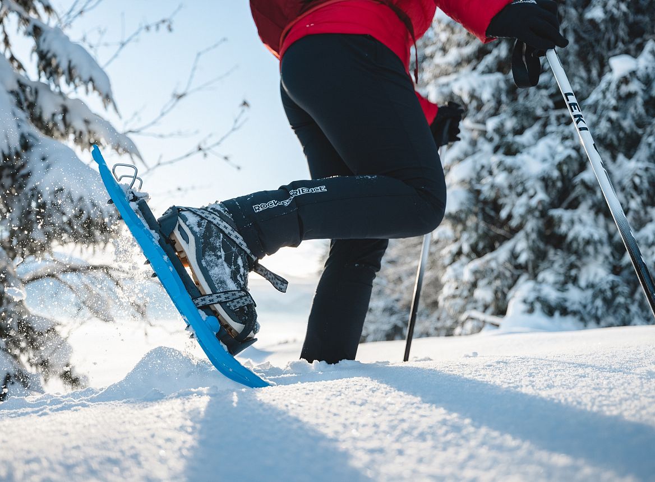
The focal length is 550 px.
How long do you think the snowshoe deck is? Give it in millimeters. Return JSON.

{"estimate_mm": 530}

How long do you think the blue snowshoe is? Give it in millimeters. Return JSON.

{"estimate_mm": 543}

